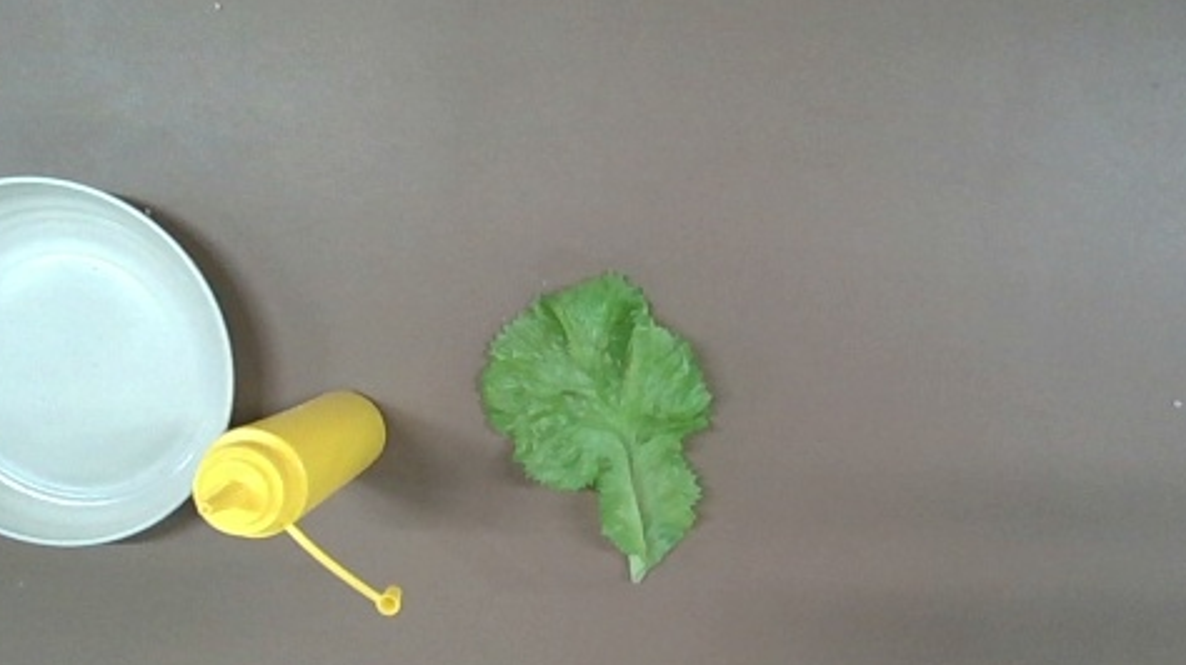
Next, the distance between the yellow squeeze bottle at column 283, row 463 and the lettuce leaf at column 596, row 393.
about 17.8 cm
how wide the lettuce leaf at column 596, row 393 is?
about 14.1 cm
